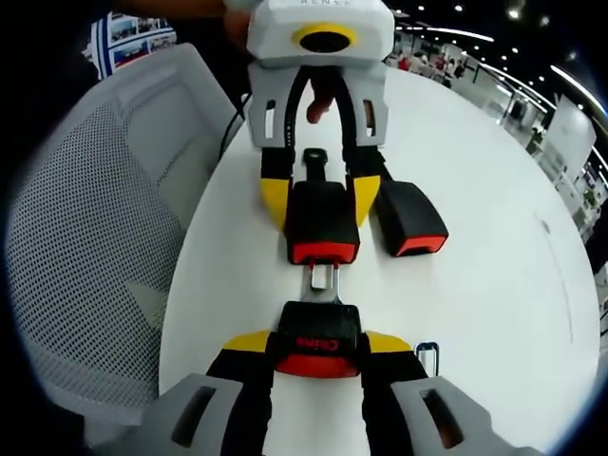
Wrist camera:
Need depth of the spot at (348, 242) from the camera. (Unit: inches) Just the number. 5.6
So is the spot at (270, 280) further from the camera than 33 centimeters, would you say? No
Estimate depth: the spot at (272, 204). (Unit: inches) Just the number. 6.1
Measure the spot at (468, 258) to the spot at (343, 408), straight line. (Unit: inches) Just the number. 7.5
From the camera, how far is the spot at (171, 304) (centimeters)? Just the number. 13.5
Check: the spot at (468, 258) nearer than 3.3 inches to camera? No
